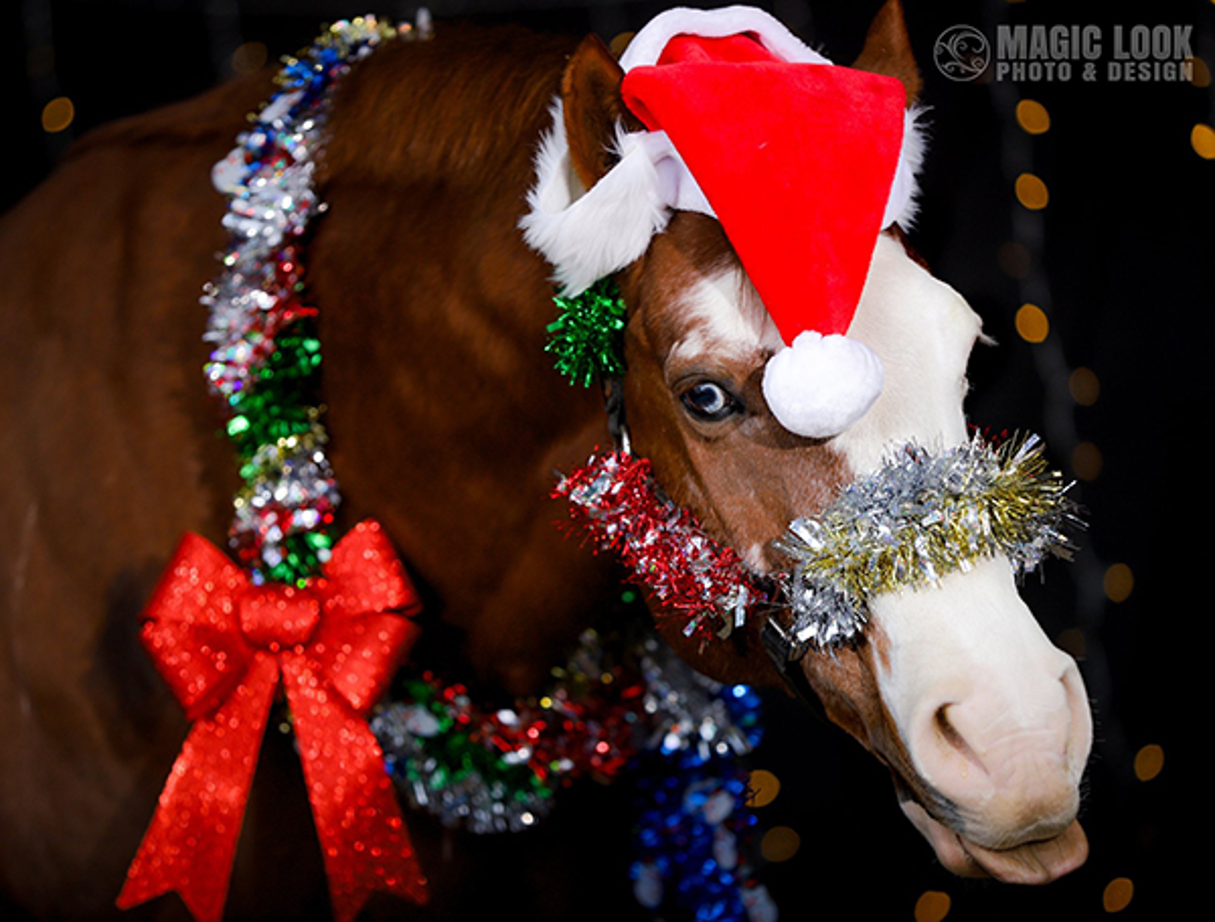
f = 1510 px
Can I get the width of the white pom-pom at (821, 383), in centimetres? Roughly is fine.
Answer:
It's about 10 centimetres across.
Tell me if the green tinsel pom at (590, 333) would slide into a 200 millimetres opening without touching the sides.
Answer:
Yes
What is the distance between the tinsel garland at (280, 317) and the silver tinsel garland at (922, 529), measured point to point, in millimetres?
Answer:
That's roughly 755 millimetres.
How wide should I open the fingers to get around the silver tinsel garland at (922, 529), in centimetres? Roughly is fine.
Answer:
11 centimetres or so.
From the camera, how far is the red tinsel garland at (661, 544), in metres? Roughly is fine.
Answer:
Depth: 1.39 metres.
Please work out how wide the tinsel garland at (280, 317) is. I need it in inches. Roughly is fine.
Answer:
That'd be about 4 inches.
